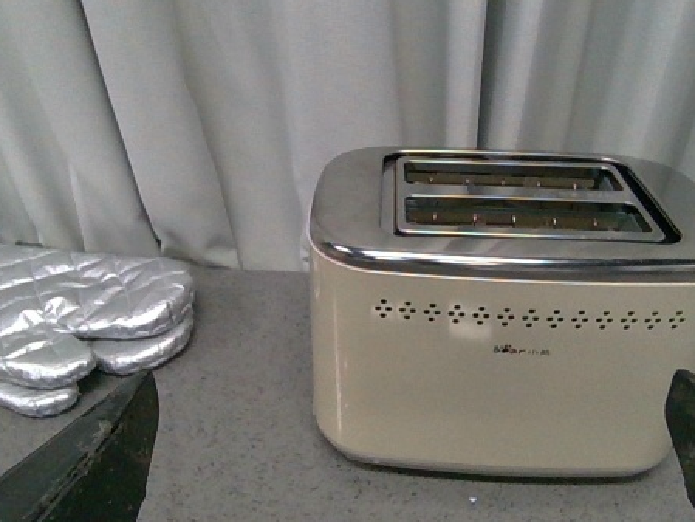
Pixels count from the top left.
Prompt: Which way is the beige toaster from the fingertips, left or right, and how far, in centimeters?
Response: right 7.8

Prompt: Tool tip moves 50 centimeters along its heading. Still short of the beige toaster afterwards? Return a boolean.
Response: false

